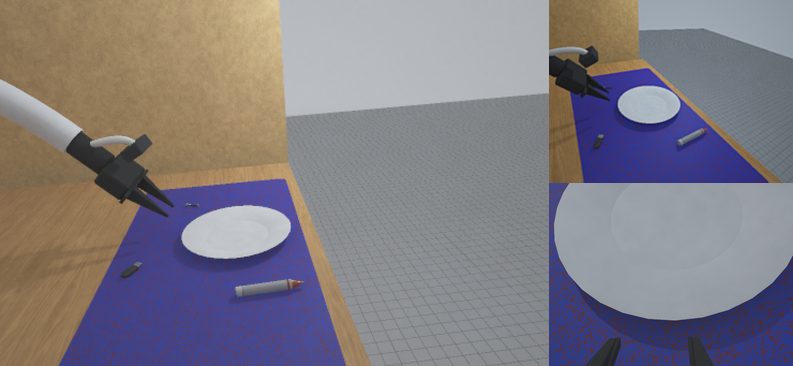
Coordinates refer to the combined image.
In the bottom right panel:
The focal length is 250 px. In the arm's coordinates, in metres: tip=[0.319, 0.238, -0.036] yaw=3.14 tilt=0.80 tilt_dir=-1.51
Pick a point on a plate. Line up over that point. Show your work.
Plate: at (677, 234)
Going straight down, the gripper lands at: (666, 358)
Error right in the image ~ 0.010 m
Error up in the image ~ 0.102 m
Image right, in the arm's axes = (cos(yaw), sin(yaw)) = (cos(3.14), sin(3.14)) = (-1.000, 0.002)
Image up, in the arm's axes = (-sin(yaw), cos(yaw)) = (-0.002, -1.000)
Move = error right * image right + error up * image up = 0.010 * (-1.000, 0.002) + 0.102 * (-0.002, -1.000) = (-0.010, -0.102) m
Goal = tip + move = (0.319, 0.238) + (-0.010, -0.102) = (0.309, 0.136) m
Distance to move = sqrt((-0.010)**2 + (-0.102)**2) = 0.102 m
Lined up to begin with (within 0.02 m)? 0.102 >= 0.02, so no
